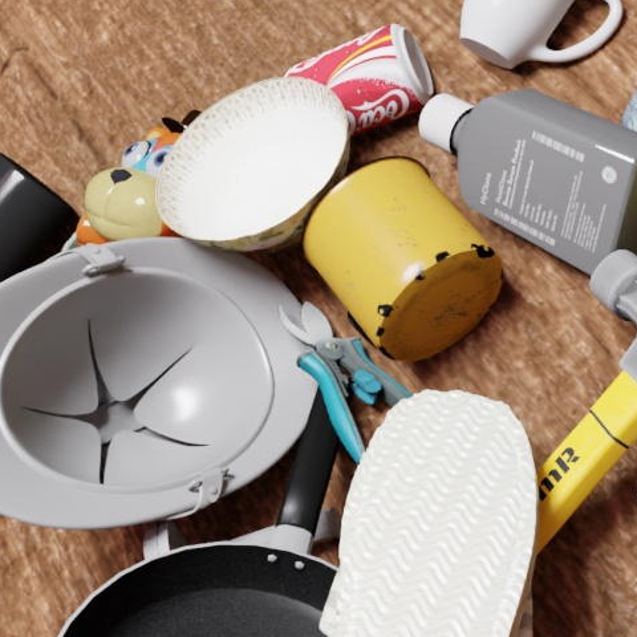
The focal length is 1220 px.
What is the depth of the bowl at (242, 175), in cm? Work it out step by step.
Opposite edges: (161, 169), (346, 169)
True span ≈ 12.7 cm
Span in pixels = 346 - 161 = 185 px
Distance = focal length × true span / span in pixels = 1220 × 12.7 / 185 = 83.8 cm
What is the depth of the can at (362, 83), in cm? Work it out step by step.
Opposite edges: (286, 76), (401, 25)
True span ≈ 9.1 cm
Span in pixels = √((401 - 286)² + (76 - 25)²) = 126 px
Distance = focal length × true span / span in pixels = 1220 × 9.1 / 126 = 88.1 cm
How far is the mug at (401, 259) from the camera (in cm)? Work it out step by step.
Opposite edges: (337, 183), (465, 336)
True span ≈ 12.9 cm
Span in pixels = √((465 - 337)² + (336 - 183)²) = 199 px
Distance = focal length × true span / span in pixels = 1220 × 12.9 / 199 = 79.1 cm
